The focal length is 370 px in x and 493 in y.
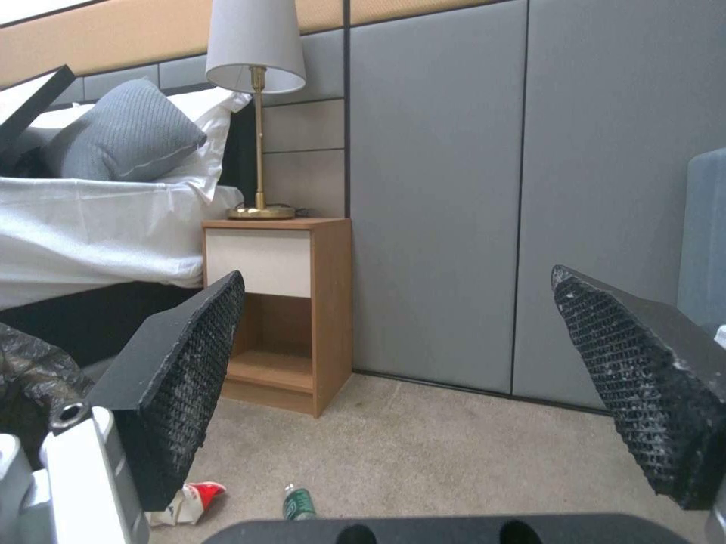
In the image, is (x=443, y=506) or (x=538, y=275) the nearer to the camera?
(x=443, y=506)

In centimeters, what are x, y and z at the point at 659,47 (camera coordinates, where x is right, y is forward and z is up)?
(66.6, 81.9, 38.3)

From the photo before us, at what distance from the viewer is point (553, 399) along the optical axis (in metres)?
1.077

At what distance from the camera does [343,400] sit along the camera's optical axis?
3.818ft

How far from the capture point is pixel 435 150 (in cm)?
107.6

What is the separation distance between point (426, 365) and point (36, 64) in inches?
80.29

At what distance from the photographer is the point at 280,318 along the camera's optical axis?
1357 millimetres

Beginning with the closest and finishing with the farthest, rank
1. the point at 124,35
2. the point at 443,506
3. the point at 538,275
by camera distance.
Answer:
the point at 443,506, the point at 538,275, the point at 124,35

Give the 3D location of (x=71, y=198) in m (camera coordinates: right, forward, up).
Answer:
(-0.614, 0.763, 0.118)

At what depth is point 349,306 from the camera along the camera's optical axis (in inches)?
48.99

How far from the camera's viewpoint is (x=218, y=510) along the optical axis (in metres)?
0.716

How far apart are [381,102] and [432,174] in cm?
22.9

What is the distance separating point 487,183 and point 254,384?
838mm

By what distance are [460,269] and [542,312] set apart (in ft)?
0.808

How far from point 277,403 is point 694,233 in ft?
3.542

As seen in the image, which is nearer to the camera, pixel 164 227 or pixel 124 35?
pixel 164 227

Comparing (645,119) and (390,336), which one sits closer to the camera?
(645,119)

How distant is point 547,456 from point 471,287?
1.285 feet

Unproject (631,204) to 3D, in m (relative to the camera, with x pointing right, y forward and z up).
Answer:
(0.665, 0.904, 0.128)

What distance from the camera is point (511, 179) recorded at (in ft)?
3.309

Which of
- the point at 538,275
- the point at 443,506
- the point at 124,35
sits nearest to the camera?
the point at 443,506

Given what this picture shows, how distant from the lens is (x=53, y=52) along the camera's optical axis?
1.662 meters

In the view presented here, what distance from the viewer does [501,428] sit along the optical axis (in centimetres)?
103.6
